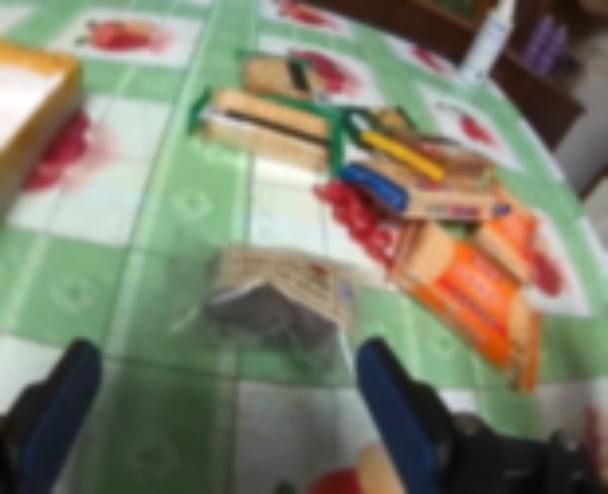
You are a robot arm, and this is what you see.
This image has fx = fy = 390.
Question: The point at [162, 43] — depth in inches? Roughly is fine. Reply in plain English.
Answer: The scene depth at the point at [162, 43] is 13 inches.

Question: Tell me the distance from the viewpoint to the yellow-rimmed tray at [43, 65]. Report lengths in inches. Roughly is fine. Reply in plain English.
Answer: The yellow-rimmed tray at [43, 65] has a depth from the camera of 8 inches.

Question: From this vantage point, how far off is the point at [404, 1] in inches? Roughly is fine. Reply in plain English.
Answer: In camera coordinates, the point at [404, 1] has a depth of 43 inches.

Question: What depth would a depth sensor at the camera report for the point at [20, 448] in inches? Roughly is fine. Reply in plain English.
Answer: By my estimate, the point at [20, 448] is 2 inches from the camera.

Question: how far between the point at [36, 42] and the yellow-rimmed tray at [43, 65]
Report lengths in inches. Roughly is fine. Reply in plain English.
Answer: Going straight from the point at [36, 42] to the yellow-rimmed tray at [43, 65] covers 4 inches.

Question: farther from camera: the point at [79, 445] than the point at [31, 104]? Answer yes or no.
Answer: No

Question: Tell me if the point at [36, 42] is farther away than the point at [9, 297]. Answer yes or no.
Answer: Yes

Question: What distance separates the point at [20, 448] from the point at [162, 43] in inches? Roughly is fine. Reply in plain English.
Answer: A string stretched from the point at [20, 448] to the point at [162, 43] would measure 14 inches.

